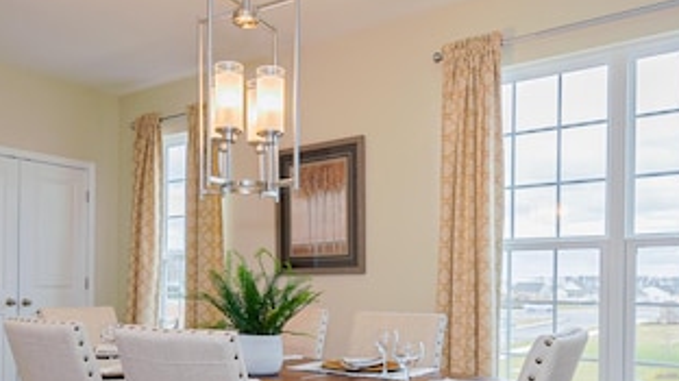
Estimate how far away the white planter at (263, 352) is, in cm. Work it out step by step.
Edges: (241, 355), (284, 355)
Physical span: about 16.3 cm
Apparent span = 284 - 241 = 43 px
Focal length: about 680 px
Depth = focal length * physical span / apparent span = 680 * 16.3 / 43 = 257.8 cm
